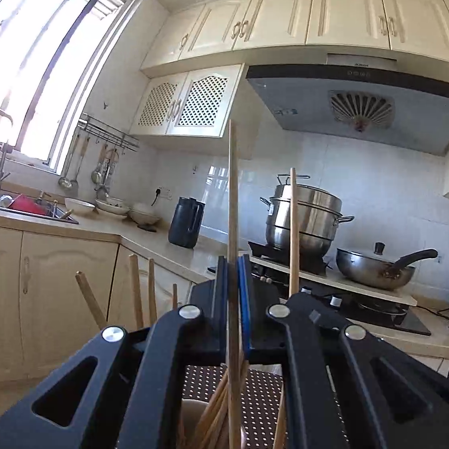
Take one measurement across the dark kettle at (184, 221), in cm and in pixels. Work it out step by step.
Real span ≈ 13.3 cm
Edge pixels: (172, 218), (200, 226)
Span in the image = √((200 − 172)² + (226 − 218)²) = 29 px
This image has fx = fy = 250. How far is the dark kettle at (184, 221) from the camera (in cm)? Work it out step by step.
Depth = focal length × real span ÷ span in the image = 250 × 13.3 ÷ 29 = 114.7 cm
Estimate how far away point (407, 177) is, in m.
0.936
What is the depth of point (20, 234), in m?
0.553
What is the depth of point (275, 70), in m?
0.811
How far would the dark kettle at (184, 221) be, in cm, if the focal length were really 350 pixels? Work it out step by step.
Depth = focal length × real span ÷ span in the image = 350 × 13.3 ÷ 29 = 160.5 cm
